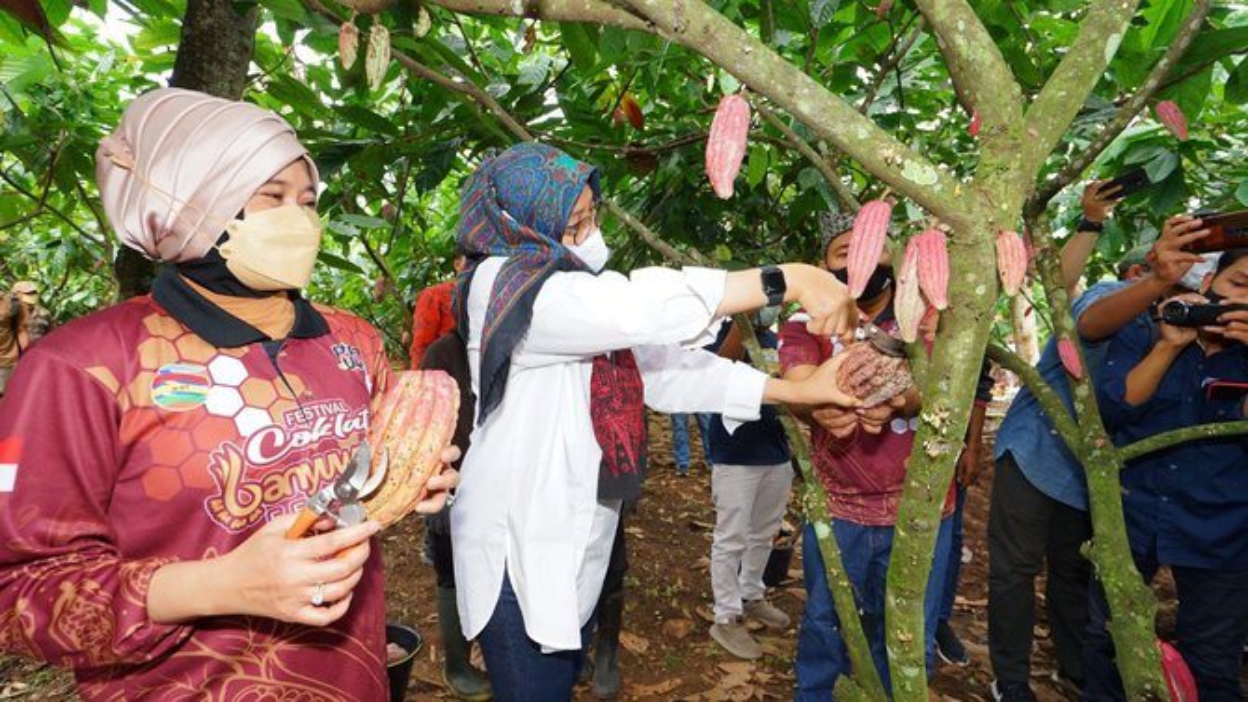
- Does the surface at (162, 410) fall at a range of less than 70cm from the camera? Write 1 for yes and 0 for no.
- 0
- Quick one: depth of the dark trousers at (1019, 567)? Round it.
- 292cm
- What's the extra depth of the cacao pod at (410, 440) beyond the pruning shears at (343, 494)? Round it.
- 23cm
